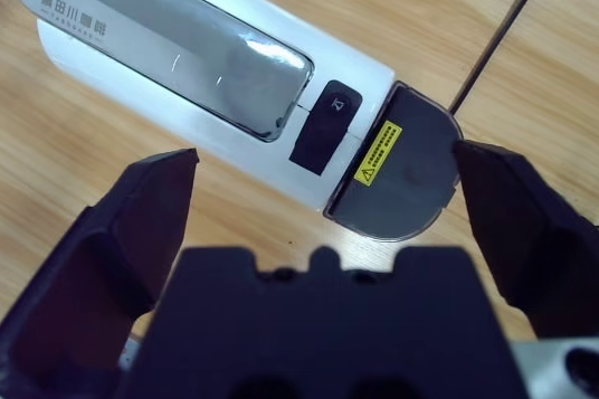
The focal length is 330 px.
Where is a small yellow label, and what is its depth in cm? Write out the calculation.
Position in the image: (389, 133)
Edges: (361, 181), (394, 124)
Span in pixels = sqrt((394 - 361)^2 + (181 - 124)^2) = 66 px
True span ≈ 4.4 cm
Distance = focal length * true span / span in pixels = 330 * 4.4 / 66 = 22.0 cm
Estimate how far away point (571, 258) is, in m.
0.070
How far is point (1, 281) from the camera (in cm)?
40.9
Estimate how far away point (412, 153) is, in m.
0.223
